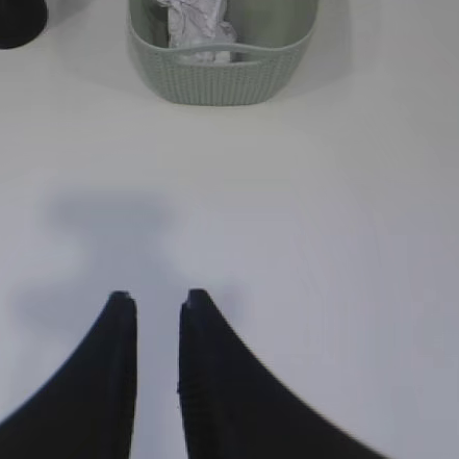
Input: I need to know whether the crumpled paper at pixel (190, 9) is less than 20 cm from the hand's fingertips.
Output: No
